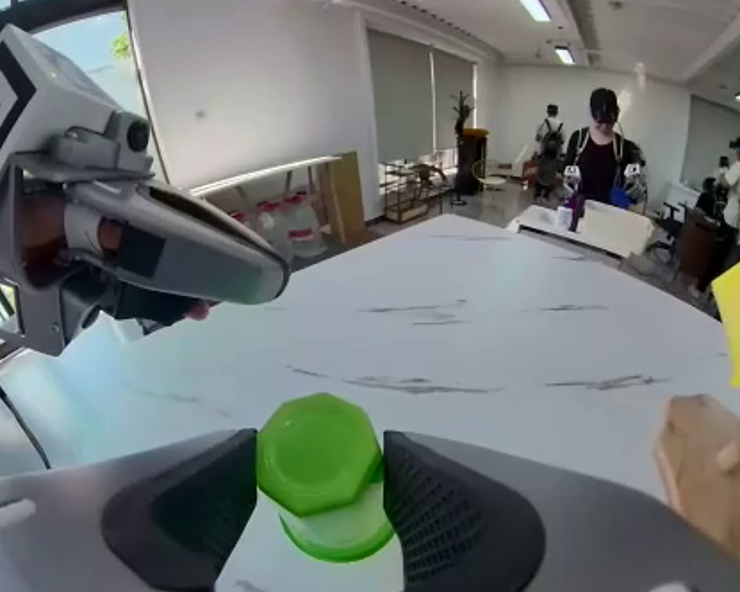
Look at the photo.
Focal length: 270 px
**Question:** From this vantage point, how far off is the surface at column 271, row 309 (meters)? Just the number.
**Answer:** 0.35

**Question:** Let me know whether the surface at column 227, row 280 is farther from the camera than 0.06 m.
**Answer:** Yes.

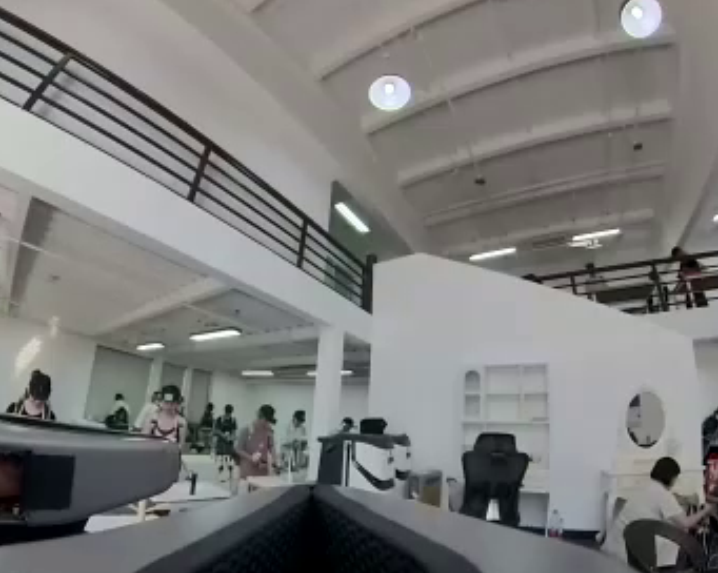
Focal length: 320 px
**Question:** From this vantage point, how far off is the surface at column 367, row 188 (meters)? Just the number.
**Answer:** 5.66

**Question:** Let me know whether the surface at column 297, row 180 is farther from the camera than 3 m.
**Answer:** Yes.

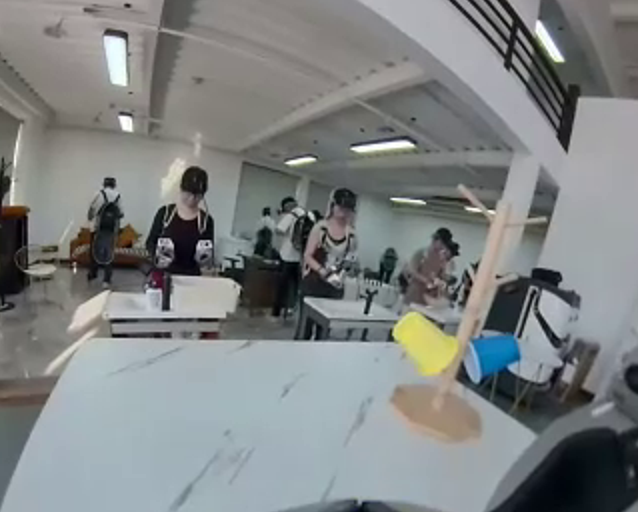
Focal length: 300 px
**Question:** From this vantage point, how far off is the surface at column 429, row 85 (meters)? Just the number.
**Answer:** 2.84

**Question:** Let me know whether the surface at column 375, row 205 is farther from the camera than 10 m.
**Answer:** No.

